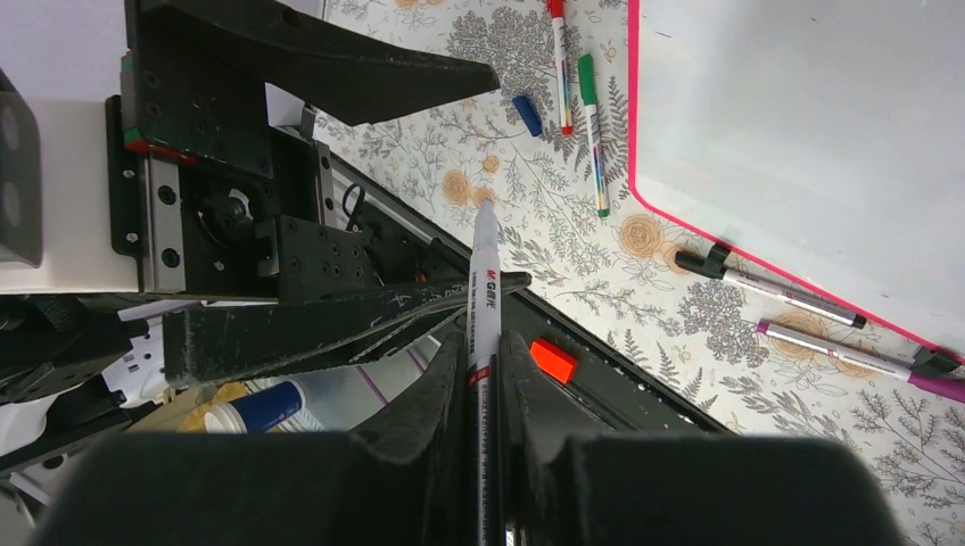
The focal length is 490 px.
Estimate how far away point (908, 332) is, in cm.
32.6
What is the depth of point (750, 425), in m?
0.43
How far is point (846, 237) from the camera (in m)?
0.29
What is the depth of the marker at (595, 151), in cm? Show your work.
Actual span ≈ 14.1 cm
Edges: (584, 55), (603, 217)
Span in the image = √((603 - 584)² + (217 - 55)²) = 163 px
Depth = focal length · actual span / span in the image = 490 · 14.1 / 163 = 42.4 cm
